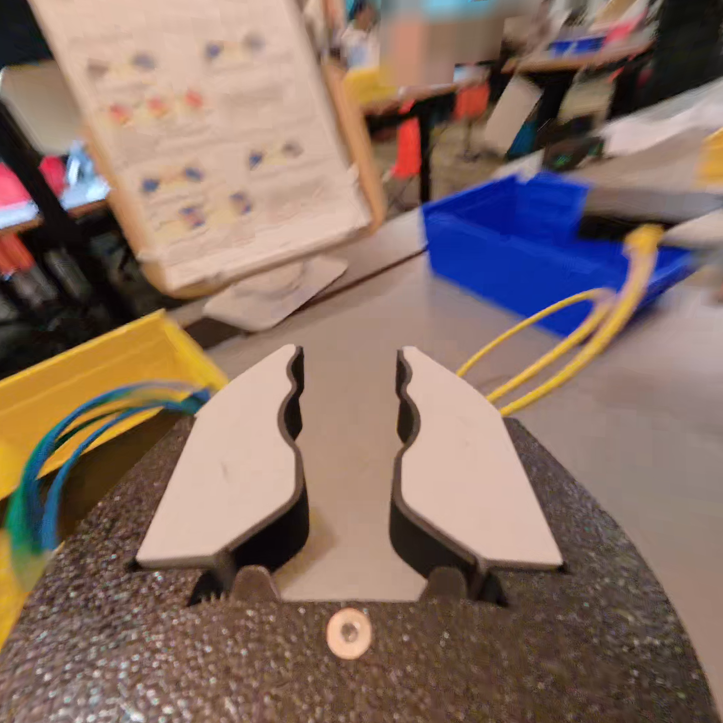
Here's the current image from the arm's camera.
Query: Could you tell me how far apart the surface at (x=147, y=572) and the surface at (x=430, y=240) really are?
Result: 0.58 meters
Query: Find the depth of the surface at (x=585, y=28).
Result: 2.73 meters
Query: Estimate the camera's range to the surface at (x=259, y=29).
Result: 0.48 meters
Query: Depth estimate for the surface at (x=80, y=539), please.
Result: 0.06 meters
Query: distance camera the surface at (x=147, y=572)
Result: 0.06 meters
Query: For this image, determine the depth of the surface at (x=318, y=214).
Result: 0.52 meters
